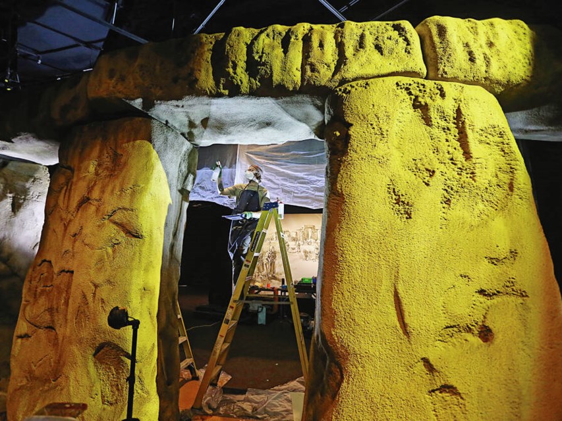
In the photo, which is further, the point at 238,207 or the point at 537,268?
the point at 238,207

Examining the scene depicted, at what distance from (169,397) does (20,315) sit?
102cm

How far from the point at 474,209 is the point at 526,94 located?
26.7 inches

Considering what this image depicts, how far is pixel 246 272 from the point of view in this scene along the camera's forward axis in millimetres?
2807

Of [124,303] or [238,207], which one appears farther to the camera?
[238,207]

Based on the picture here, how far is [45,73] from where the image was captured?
4009 millimetres

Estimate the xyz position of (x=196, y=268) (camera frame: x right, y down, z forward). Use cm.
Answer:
(-242, 166, 931)

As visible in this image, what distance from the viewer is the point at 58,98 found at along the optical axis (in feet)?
6.62

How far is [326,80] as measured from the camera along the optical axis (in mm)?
1549

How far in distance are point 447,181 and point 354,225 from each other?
430 millimetres

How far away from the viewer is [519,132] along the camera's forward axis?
1.84 m

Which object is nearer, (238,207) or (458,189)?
(458,189)

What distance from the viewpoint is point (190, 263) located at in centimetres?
931

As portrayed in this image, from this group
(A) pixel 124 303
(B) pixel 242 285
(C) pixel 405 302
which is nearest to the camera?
(C) pixel 405 302

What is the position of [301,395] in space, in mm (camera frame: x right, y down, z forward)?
(140, 1291, 2308)

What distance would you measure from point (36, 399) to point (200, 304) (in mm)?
5312

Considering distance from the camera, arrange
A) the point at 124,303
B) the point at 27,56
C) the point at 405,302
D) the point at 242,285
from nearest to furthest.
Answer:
1. the point at 405,302
2. the point at 124,303
3. the point at 242,285
4. the point at 27,56

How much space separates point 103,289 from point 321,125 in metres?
1.43

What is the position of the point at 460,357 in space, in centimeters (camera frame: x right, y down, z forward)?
(66, 55, 125)

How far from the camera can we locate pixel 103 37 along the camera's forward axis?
3.45m

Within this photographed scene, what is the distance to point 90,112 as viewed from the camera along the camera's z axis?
192cm

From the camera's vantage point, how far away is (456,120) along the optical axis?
146 centimetres

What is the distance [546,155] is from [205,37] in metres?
2.75
